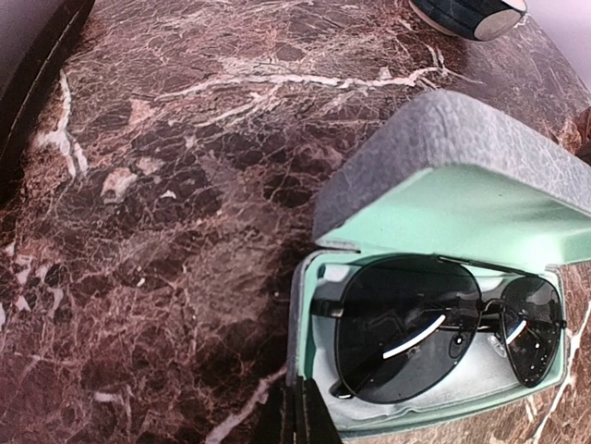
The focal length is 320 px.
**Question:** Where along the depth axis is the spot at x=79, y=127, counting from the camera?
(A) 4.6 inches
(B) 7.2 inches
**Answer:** (A) 4.6 inches

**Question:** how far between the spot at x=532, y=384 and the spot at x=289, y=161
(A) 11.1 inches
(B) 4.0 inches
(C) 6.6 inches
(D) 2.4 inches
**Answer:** (C) 6.6 inches

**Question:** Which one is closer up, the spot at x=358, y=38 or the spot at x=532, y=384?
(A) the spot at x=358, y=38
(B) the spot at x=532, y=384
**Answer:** (B) the spot at x=532, y=384

